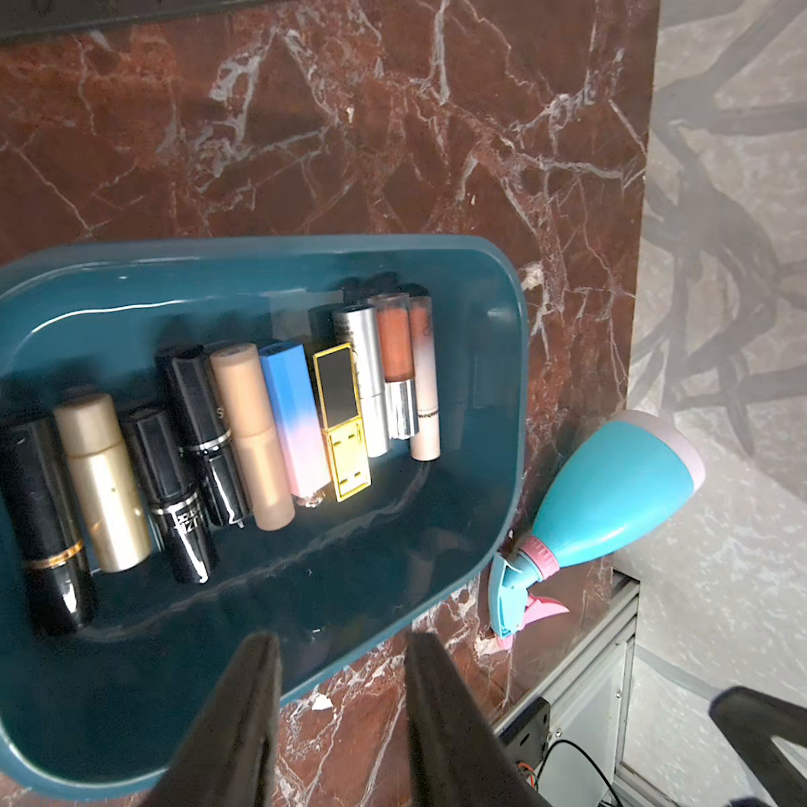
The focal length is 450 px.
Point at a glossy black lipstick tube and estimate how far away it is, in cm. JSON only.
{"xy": [185, 362], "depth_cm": 18.1}
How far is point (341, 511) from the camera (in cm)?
26.4
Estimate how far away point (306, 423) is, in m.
0.22
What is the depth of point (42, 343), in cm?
16.5
